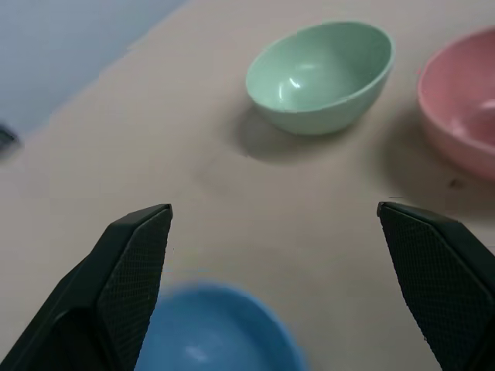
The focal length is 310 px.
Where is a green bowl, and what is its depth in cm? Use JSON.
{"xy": [322, 78], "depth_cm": 32.8}
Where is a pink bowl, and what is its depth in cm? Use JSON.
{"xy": [464, 107], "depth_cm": 24.1}
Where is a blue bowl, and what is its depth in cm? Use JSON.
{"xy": [217, 331], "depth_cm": 19.4}
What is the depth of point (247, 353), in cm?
18.3
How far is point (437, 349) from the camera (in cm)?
7.2
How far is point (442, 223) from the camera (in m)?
0.074
